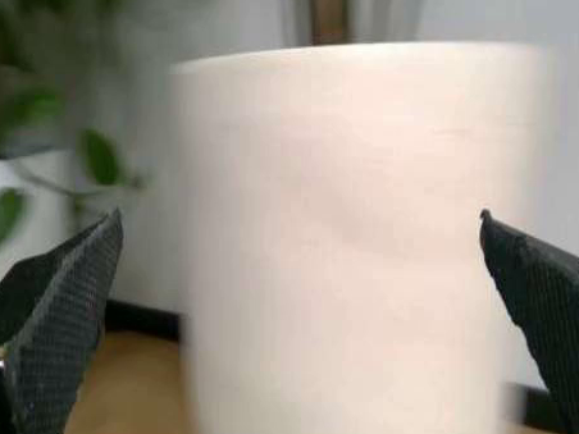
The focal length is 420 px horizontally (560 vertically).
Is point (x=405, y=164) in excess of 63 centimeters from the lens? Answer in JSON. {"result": false}
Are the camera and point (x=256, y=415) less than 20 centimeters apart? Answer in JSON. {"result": false}
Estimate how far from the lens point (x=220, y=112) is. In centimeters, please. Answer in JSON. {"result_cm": 36.7}
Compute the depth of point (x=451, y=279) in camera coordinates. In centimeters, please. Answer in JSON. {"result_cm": 36.1}
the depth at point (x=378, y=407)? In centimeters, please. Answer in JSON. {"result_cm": 36.7}
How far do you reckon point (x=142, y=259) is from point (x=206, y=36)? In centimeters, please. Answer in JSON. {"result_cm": 47.5}
